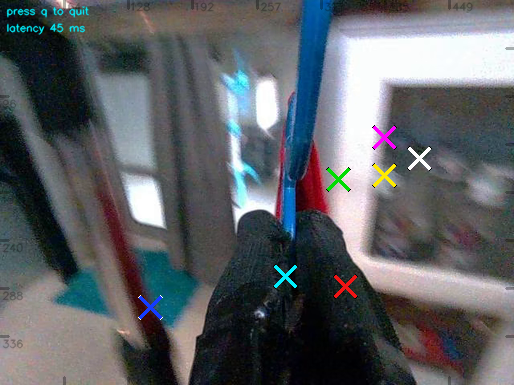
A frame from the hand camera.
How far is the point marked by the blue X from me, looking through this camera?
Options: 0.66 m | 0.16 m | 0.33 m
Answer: 0.16 m
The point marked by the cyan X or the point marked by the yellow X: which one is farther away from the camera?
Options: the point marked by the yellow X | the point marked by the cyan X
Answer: the point marked by the yellow X
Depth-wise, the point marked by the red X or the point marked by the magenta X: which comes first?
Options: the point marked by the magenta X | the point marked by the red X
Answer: the point marked by the red X
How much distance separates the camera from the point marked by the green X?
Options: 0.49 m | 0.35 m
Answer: 0.49 m
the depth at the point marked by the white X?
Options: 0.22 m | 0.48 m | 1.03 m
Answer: 0.48 m
